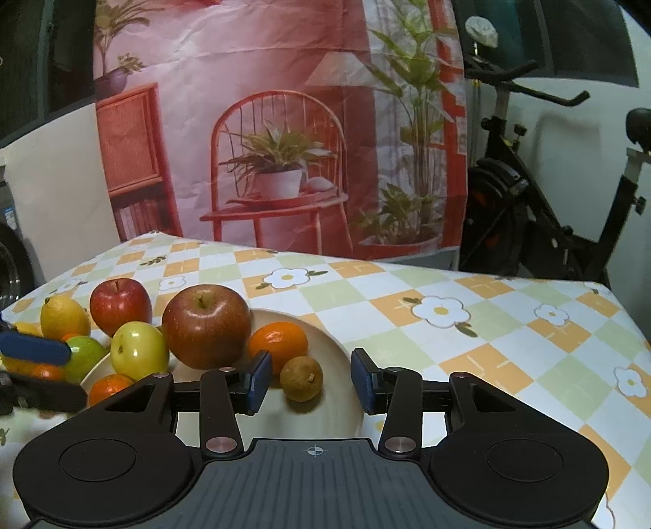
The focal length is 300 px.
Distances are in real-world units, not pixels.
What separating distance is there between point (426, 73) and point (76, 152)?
1360 millimetres

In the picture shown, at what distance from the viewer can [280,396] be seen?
186mm

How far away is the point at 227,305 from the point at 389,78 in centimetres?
95.8

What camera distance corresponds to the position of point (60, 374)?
173mm

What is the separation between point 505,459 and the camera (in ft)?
0.148

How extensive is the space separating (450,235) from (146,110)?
1.150 metres

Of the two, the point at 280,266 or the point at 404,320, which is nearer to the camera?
the point at 404,320

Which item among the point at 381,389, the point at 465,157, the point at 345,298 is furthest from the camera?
the point at 465,157

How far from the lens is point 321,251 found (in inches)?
39.26

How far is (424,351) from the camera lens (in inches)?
8.61

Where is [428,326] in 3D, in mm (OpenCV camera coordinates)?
(100, 37, 247)

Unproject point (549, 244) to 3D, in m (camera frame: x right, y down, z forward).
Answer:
(0.798, -0.135, 0.784)

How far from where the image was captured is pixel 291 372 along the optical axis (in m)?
0.174

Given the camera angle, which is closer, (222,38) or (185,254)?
(185,254)

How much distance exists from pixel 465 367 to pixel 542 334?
9.6 cm

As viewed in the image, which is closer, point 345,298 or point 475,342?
point 475,342

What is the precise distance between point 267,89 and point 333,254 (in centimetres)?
57.2

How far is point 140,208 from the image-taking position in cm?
77.5

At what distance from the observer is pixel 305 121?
31.70 inches

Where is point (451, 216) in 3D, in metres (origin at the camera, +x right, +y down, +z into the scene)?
(0.541, -0.264, 1.069)

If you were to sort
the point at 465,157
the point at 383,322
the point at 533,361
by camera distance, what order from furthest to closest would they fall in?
the point at 465,157 → the point at 383,322 → the point at 533,361

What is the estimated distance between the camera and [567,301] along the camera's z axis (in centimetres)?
24.7

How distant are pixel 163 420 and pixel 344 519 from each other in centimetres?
5.2
